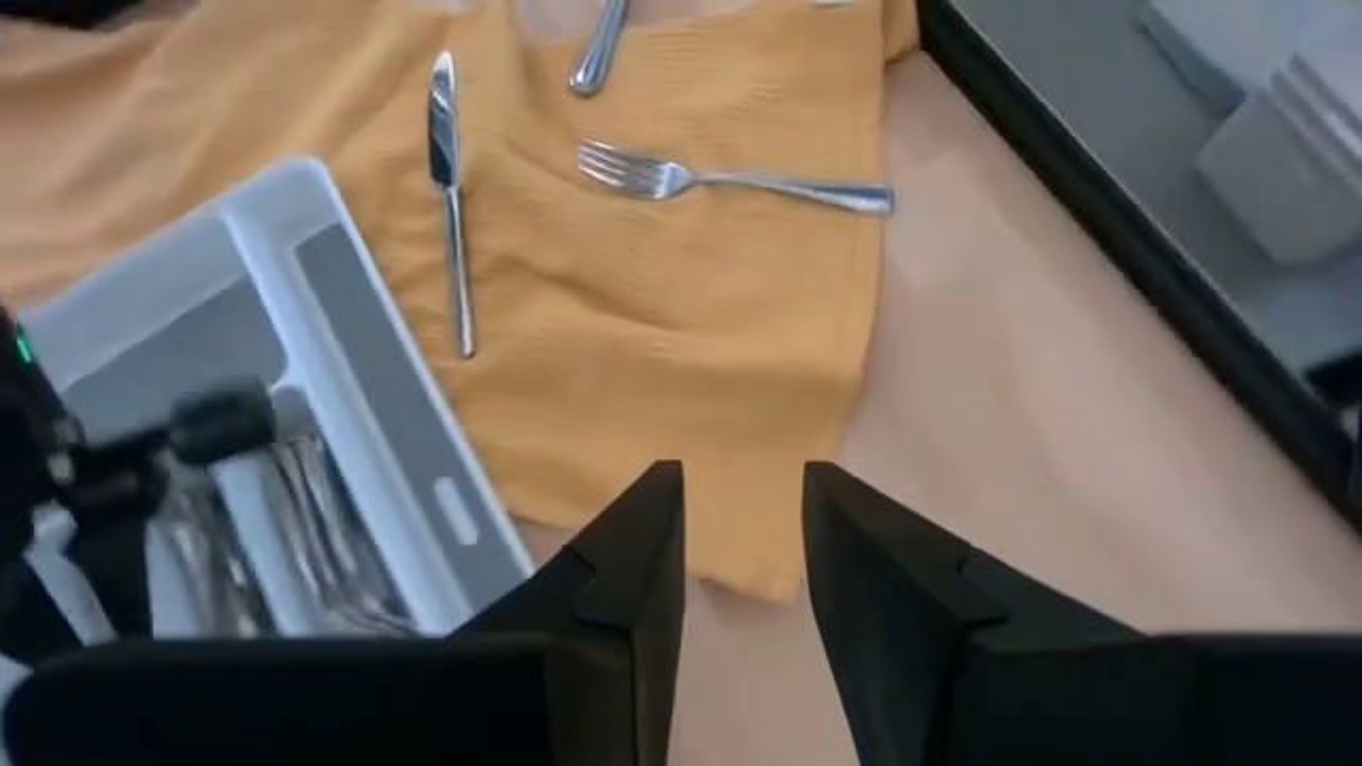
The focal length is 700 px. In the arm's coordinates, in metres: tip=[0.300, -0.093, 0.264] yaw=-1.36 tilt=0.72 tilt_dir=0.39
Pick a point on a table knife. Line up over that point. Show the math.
Table knife: pixel (458, 273)
Going straight down, the gripper lands at: (777, 587)
Offset right in the picture ≈ -0.185 m
Offset up in the picture ≈ 0.185 m
Picture right, in the arm's axes = (cos(yaw), sin(yaw)) = (cos(-1.36), sin(-1.36)) = (0.209, -0.978)
Picture up, in the arm's axes = (-sin(yaw), cos(yaw)) = (0.978, 0.209)
Move = offset right · picture right + offset up · picture up = -0.185 · (0.209, -0.978) + 0.185 · (0.978, 0.209) = (0.142, 0.220) m
New position = tip + move = (0.300, -0.093) + (0.142, 0.220) = (0.442, 0.127) m
Length of the move = √(0.142² + 0.220²) = 0.262 m
Lined up before moving (within 0.02 m)? 0.262 ≥ 0.02, so no
